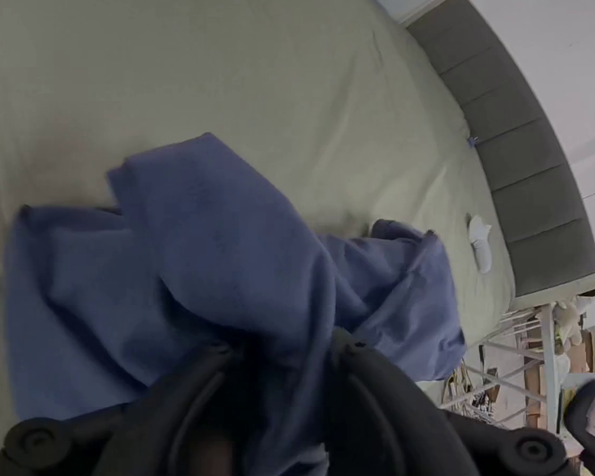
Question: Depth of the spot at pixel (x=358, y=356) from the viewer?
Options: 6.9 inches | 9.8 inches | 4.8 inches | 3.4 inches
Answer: 3.4 inches

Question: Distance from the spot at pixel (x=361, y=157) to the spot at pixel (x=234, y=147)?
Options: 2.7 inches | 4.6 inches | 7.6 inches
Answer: 7.6 inches

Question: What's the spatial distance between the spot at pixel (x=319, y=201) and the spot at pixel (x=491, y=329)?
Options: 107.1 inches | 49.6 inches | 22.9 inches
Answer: 22.9 inches

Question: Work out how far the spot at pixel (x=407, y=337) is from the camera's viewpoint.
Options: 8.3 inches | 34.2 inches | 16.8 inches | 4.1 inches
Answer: 8.3 inches

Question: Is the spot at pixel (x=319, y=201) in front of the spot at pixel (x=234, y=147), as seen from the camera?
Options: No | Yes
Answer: No

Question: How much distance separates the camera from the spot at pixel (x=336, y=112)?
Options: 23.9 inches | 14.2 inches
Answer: 14.2 inches

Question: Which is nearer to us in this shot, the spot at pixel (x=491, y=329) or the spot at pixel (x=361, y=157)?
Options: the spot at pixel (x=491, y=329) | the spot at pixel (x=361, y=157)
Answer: the spot at pixel (x=361, y=157)

